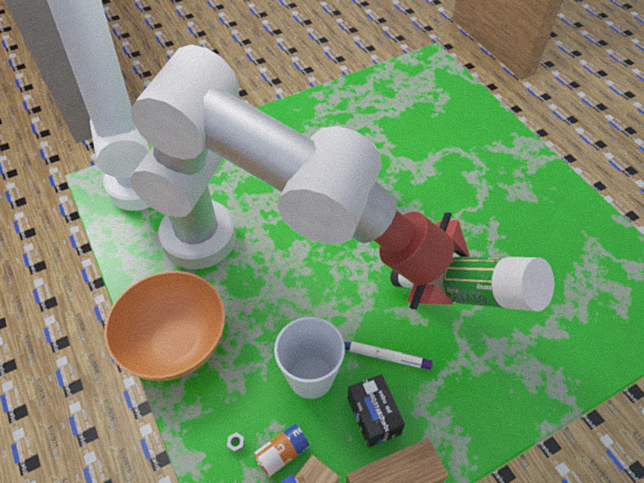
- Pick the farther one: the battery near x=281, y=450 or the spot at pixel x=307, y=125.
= spot at pixel x=307, y=125
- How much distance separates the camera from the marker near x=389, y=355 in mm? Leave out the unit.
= 758
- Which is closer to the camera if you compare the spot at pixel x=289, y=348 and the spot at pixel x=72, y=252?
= spot at pixel x=289, y=348
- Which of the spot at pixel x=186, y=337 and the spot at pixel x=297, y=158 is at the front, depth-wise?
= spot at pixel x=297, y=158
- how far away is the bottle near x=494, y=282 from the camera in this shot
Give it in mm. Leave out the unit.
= 645
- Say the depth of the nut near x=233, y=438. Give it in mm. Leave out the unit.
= 703
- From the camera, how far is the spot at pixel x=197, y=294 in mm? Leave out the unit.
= 796
